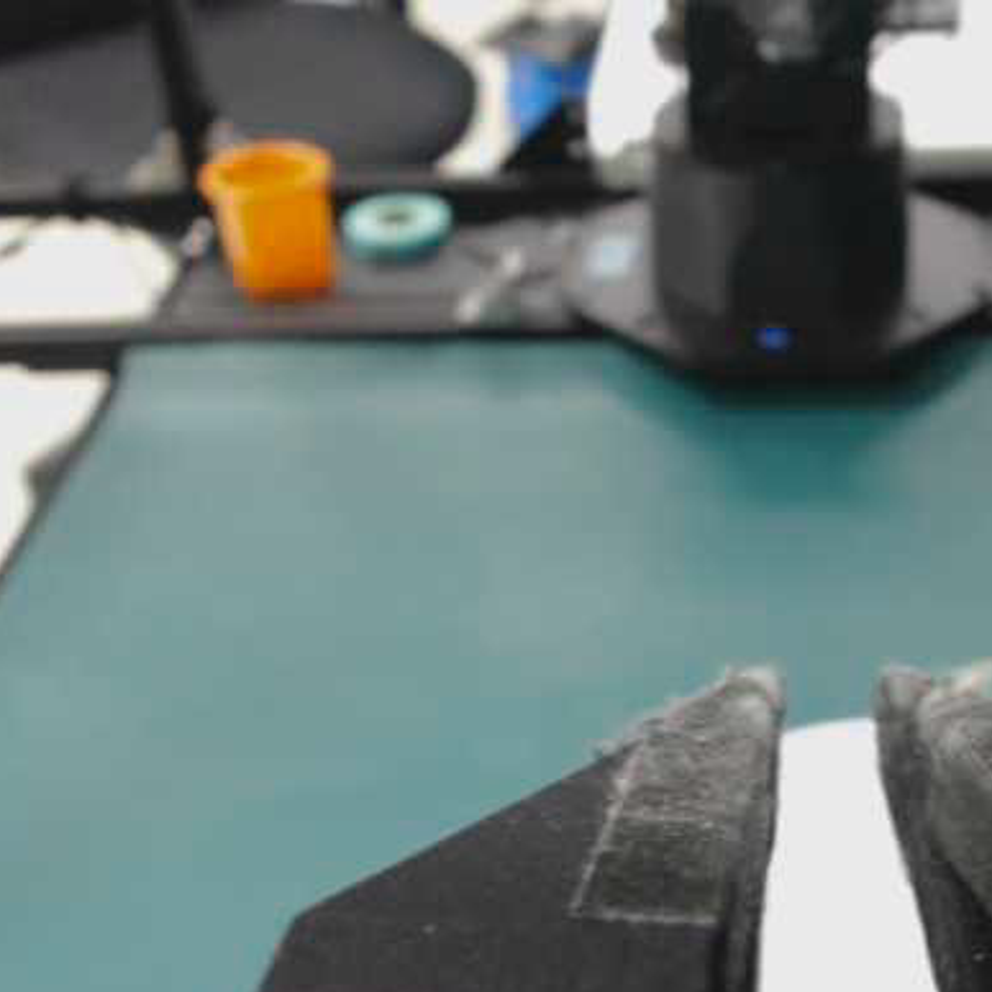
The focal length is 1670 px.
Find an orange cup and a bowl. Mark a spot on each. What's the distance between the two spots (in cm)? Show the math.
Orange cup: at (272, 216), depth ~ 79.5 cm
Bowl: at (829, 975), depth ~ 47.0 cm
Difference in the image plane ~ 38.4 cm
Depth difference = 79.5 - 47.0 = 32.5 cm
Total distance = sqrt(difference in the image plane**2 + depth difference**2) = sqrt(38.4**2 + 32.5**2) = 50.3 cm
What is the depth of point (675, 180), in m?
0.715
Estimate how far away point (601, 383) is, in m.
0.766
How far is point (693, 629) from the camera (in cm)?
62.1
